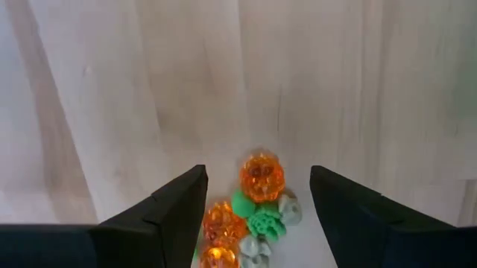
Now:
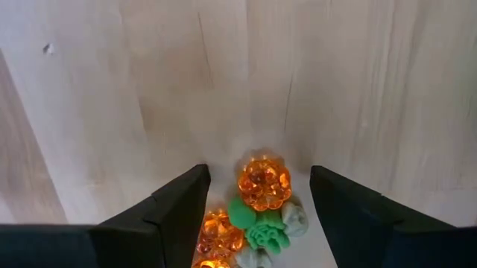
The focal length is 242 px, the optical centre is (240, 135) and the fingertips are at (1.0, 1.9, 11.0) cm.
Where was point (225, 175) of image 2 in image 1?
[228, 171]
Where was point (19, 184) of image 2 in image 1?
[59, 183]
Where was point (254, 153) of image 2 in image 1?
[252, 151]
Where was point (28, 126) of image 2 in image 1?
[69, 134]
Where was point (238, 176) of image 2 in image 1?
[238, 171]
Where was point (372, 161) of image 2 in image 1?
[356, 157]
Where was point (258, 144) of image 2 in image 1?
[255, 144]
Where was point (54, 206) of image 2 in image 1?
[86, 200]
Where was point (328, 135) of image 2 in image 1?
[315, 136]
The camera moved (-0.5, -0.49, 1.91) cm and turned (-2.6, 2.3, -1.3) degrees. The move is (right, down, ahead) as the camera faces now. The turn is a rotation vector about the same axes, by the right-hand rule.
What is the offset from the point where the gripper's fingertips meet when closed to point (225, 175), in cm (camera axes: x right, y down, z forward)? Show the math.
Same point in image 1: (228, 171)
Lens distortion: small
Without the rotation = (228, 171) rotated by (2.6, -2.3, 1.3) degrees = (218, 160)
Parallax in y = 160 - 175 = -15 px
Pixels from centre = 160 - 135 = 25 px
Depth = (focal length · move down - pixels from centre · move ahead) / parallax = (242 · (-0.49) - 25 · 1.91) / (-15) = (-118.58 - 47.75) / (-15) = -166.33 / (-15) = 11.1 cm
Right of the camera = (x - centre x) · depth / focal length = (225 - 240) · 11.1 / 242 = -0.7 cm
Down from the camera = (y - centre y) · depth / focal length = (175 - 135) · 11.1 / 242 = 1.8 cm
Offset = (right, down, depth) - fingertips = (-0.7, 1.8, 11.1) - (1.0, 1.9, 11.0) = (-1.7, -0.1, 0.1) cm
Between the fingers? yes
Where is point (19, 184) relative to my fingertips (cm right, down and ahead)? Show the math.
Same point in image 1: (59, 183)
Lens distortion: small
Without the rotation = (59, 183) rotated by (2.6, -2.3, 1.3) degrees = (44, 169)
Parallax in x = 44 - 19 = 25 px
Pixels from centre = 44 - 240 = -196 px
Depth = (focal length · move right - pixels from centre · move ahead) / parallax = (242 · (-0.5) - (-196) · 1.91) / 25 = (-121 - (-374.36)) / 25 = 253.36 / 25 = 10.1 cm
Right of the camera = (x - centre x) · depth / focal length = (19 - 240) · 10.1 / 242 = -9.2 cm
Down from the camera = (y - centre y) · depth / focal length = (184 - 135) · 10.1 / 242 = 2.0 cm
Offset = (right, down, depth) - fingertips = (-9.2, 2.0, 10.1) - (1.0, 1.9, 11.0) = (-10.2, 0.1, -0.9) cm
Between the fingers? no
